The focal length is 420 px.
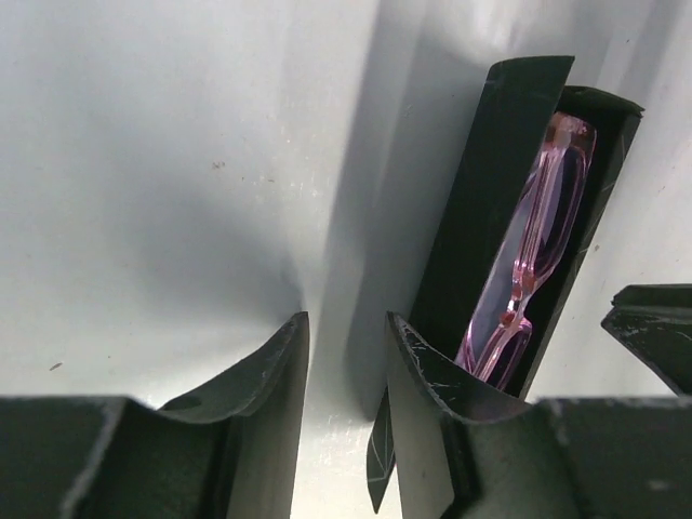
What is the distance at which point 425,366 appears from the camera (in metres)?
0.095

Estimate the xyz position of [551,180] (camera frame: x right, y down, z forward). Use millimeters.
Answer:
(74, -30, 154)

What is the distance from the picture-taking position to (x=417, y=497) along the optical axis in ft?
0.298

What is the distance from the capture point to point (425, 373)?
9.1 cm

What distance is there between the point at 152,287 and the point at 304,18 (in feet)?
0.273

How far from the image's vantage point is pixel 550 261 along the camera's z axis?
16.8 centimetres

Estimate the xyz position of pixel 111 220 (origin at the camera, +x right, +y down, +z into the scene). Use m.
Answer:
(-0.060, -0.011, 0.105)

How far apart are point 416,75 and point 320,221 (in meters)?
0.055

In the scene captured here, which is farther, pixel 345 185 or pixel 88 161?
pixel 345 185

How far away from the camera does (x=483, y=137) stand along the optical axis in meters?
0.138

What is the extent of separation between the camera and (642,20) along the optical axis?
0.583 ft

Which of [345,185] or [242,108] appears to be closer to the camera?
[242,108]

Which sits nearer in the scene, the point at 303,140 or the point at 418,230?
the point at 303,140

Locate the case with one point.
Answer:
[476,216]

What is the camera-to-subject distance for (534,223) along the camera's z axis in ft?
0.519

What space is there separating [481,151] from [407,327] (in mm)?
62

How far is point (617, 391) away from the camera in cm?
35.1

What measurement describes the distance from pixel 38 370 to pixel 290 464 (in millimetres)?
72
